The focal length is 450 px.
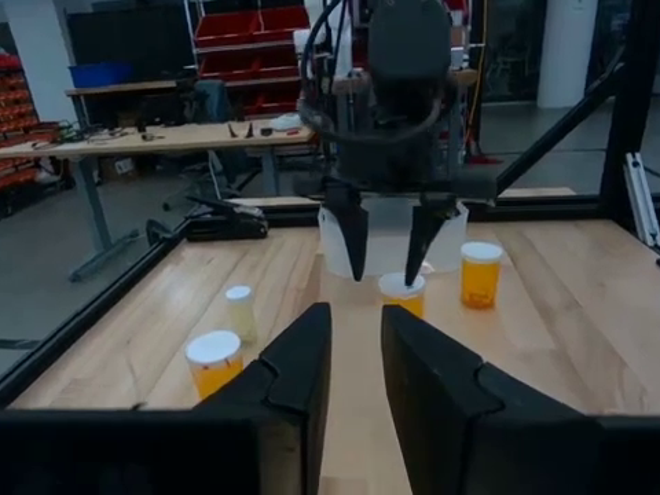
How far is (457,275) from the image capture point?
1.917 feet

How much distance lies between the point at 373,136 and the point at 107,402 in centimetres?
33.2

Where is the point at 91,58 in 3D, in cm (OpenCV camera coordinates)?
(-223.2, -176.9, 411.6)

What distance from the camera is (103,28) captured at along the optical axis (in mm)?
4031

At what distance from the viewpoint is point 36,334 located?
2.07 m

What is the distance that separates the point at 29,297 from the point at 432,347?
9.564 ft

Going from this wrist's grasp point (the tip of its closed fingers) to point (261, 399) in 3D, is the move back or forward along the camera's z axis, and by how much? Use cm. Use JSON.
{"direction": "back", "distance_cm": 4.8}

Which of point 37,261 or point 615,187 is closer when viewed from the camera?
point 615,187

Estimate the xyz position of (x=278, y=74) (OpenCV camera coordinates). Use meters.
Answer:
(-0.408, -1.367, 3.528)

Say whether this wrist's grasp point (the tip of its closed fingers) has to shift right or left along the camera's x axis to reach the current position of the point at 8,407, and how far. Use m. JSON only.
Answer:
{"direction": "left", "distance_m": 0.305}

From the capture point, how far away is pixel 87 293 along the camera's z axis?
2429 mm

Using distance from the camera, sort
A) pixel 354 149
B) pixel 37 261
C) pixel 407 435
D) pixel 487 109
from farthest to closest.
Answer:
pixel 487 109, pixel 37 261, pixel 354 149, pixel 407 435

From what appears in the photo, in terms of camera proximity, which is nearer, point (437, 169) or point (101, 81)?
point (437, 169)

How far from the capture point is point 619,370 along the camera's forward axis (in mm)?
401

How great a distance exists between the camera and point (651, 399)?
0.36 meters

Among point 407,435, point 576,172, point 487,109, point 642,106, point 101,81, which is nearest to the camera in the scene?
point 407,435

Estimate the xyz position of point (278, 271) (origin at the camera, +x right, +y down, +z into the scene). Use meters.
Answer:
(-0.073, 0.034, 0.629)

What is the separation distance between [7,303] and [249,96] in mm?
2278

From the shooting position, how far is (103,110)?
13.241 feet

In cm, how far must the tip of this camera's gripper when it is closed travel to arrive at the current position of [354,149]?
27.1

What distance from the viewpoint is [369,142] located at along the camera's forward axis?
1.113ft

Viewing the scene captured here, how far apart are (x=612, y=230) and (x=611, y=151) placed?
0.12 m

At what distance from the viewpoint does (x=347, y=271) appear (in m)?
0.60

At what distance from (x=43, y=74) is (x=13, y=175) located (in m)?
1.04

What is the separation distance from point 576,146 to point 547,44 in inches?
54.90

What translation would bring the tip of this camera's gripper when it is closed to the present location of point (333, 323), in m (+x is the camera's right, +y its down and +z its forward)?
(-0.005, 0.066, 0.391)
